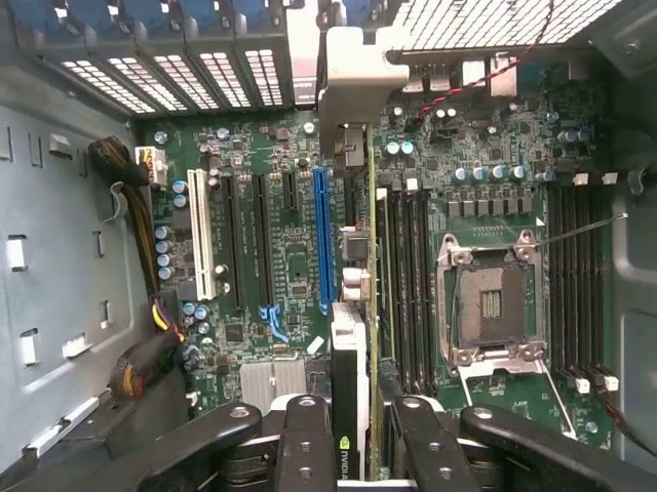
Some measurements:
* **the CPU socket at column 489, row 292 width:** 7.7 cm
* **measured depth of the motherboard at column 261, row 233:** 27.6 cm
